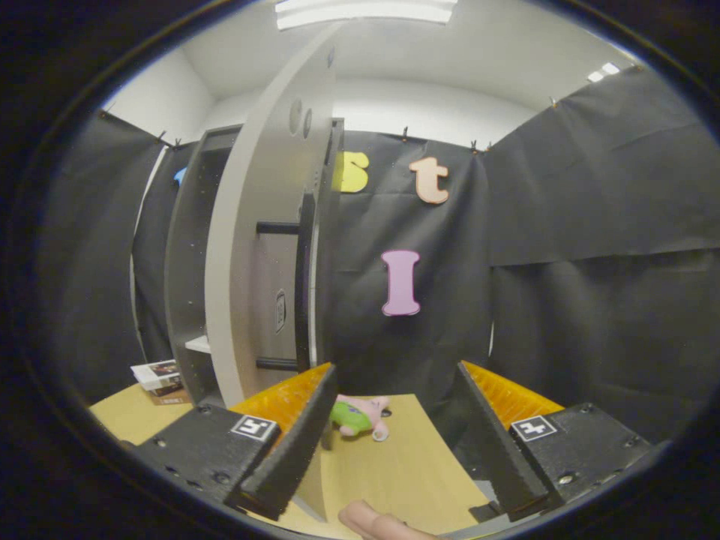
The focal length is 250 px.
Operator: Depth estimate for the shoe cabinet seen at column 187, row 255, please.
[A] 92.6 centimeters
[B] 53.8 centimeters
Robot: B
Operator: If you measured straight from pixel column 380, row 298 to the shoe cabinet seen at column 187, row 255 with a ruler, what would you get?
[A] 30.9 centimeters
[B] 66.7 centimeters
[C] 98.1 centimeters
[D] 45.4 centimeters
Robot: B
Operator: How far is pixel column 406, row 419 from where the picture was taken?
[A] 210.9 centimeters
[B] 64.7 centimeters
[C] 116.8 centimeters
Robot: B
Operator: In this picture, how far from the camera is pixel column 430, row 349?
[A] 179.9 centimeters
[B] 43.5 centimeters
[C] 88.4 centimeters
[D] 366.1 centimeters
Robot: C
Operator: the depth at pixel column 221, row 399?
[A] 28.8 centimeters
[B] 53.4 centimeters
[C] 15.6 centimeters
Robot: B
